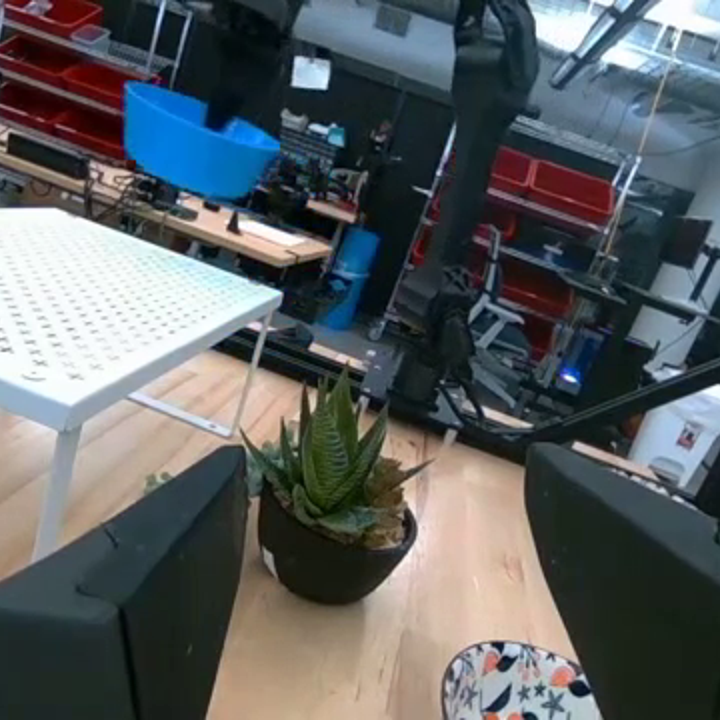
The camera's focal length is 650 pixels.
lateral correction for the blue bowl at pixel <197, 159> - left
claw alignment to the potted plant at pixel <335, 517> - left: 1.0 cm, then down: 14.6 cm
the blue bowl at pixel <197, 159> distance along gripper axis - 37.0 cm
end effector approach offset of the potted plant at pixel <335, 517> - 21.4 cm
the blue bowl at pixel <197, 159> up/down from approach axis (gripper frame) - up: 3.8 cm
